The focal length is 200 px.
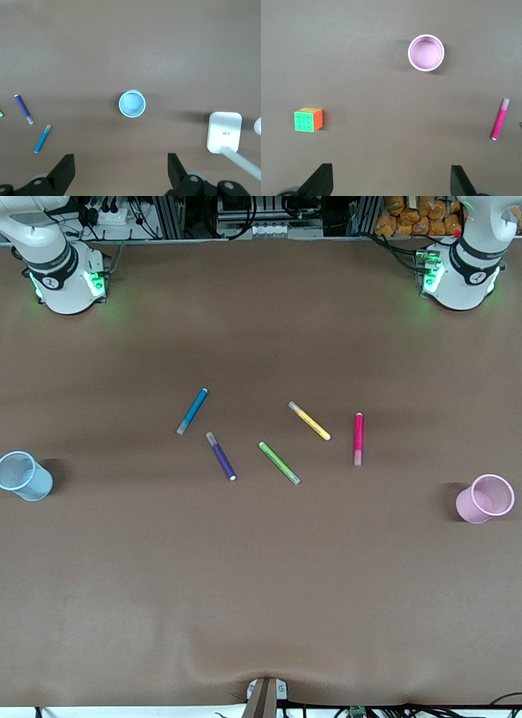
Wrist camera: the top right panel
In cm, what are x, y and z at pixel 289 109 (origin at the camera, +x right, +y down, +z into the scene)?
(-33.5, 3.9, 68.2)

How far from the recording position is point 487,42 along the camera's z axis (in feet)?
1.828

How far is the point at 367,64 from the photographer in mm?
618

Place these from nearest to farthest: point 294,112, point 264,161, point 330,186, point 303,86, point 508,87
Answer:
1. point 330,186
2. point 508,87
3. point 294,112
4. point 303,86
5. point 264,161

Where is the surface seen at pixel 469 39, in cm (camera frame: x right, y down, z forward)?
(22.3, -16.8, 56.2)

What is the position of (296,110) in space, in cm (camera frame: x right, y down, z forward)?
(-31.0, 4.0, 67.8)

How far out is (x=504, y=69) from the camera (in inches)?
22.19

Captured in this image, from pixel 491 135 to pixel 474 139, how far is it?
0.176 feet

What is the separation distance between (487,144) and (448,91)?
212mm

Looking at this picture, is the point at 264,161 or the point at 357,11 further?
the point at 264,161

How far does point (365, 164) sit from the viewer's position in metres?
0.680

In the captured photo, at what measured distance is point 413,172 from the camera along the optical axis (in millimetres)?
661

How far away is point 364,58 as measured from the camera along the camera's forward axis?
61.5cm

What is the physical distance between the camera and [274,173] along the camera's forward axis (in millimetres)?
737

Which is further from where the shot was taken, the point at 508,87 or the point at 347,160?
the point at 347,160

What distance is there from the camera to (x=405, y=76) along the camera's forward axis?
0.608 metres

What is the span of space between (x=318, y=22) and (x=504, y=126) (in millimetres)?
644

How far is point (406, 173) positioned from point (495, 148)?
30.0 cm

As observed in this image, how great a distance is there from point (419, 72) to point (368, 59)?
0.530 ft

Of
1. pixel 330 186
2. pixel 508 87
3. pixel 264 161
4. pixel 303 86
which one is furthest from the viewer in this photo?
pixel 264 161

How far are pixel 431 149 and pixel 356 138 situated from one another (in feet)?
0.814

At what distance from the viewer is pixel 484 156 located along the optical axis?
61.7cm
